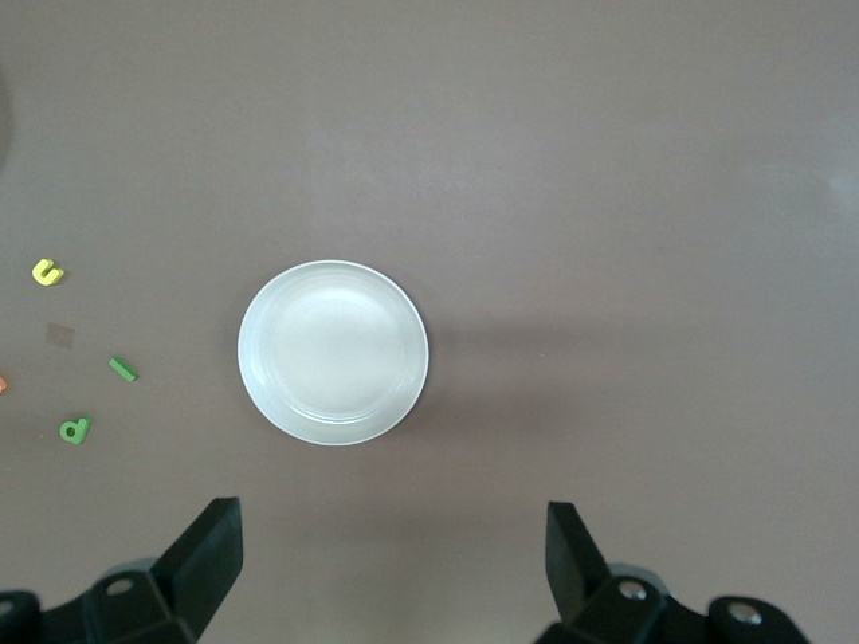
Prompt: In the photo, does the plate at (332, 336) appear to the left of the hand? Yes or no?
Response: yes

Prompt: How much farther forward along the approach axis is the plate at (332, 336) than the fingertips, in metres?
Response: 0.400

